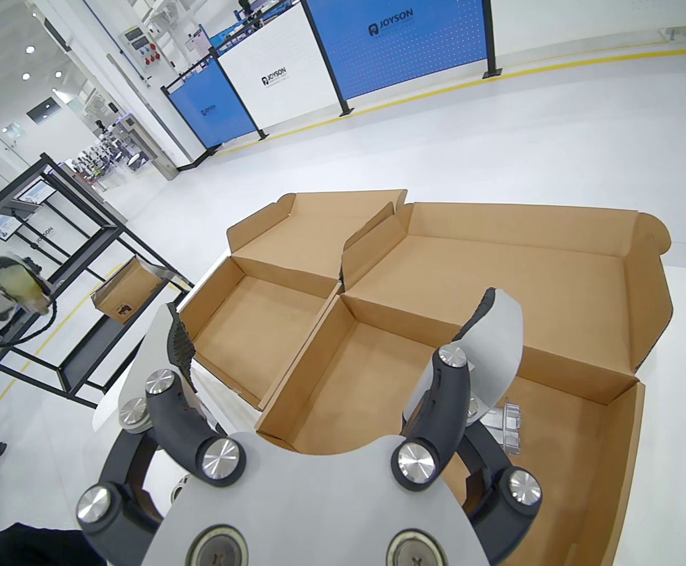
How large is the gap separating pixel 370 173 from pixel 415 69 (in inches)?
56.75

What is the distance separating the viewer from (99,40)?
2.213m

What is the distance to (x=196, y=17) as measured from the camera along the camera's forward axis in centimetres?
329.7

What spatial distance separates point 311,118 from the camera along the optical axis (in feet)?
10.567

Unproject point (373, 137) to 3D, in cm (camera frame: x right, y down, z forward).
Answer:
(25.1, -132.4, 233.6)

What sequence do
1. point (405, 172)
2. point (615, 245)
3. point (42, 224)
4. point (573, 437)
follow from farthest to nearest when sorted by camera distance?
point (42, 224), point (405, 172), point (615, 245), point (573, 437)

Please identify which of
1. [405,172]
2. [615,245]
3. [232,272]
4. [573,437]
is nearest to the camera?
[573,437]

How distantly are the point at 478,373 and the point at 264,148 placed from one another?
12.483 feet

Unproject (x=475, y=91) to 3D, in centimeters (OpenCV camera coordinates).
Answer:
(110.9, -161.5, 213.7)

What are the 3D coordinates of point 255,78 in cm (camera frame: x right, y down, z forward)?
(-104.7, -241.1, 292.8)

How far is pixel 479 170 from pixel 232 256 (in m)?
1.514

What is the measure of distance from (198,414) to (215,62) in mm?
4158

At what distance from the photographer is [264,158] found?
9.961 feet

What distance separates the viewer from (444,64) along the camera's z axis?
2.338 metres

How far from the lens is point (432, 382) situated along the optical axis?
0.077 meters

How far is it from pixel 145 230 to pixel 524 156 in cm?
363.3

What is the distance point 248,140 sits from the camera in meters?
3.769

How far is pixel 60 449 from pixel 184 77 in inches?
160.11

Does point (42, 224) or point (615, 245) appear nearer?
point (615, 245)

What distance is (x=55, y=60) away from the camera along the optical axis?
9.734ft

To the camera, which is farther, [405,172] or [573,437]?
[405,172]

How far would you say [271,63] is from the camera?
2748mm
